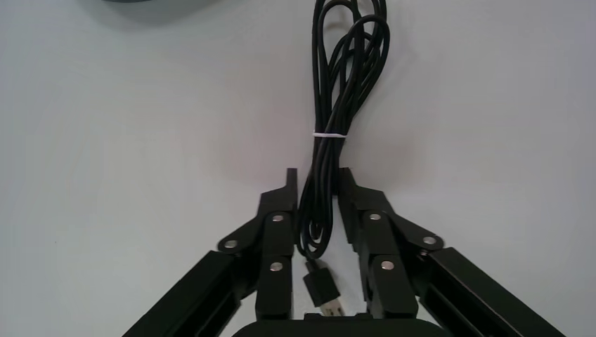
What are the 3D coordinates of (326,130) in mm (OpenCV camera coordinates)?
(14, -22, 157)

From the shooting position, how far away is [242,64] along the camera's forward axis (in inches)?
6.97

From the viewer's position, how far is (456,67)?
0.167 metres

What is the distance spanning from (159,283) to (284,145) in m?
0.128

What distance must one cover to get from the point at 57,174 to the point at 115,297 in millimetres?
94

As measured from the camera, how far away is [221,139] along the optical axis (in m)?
0.185

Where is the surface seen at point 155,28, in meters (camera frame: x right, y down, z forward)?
(-0.086, -0.086, 0.182)

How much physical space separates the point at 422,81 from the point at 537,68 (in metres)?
0.059

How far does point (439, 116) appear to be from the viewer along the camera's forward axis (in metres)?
0.172

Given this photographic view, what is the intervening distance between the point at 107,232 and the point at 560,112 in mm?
284

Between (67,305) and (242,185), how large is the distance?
165mm

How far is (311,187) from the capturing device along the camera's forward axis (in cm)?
16.6

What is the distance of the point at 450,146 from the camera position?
17.3 cm

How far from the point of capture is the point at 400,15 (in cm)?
16.7

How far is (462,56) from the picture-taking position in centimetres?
16.6

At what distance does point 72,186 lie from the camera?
0.673ft

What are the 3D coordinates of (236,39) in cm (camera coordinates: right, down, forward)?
(-3.6, -7.7, 17.6)

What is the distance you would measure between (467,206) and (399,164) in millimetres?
46
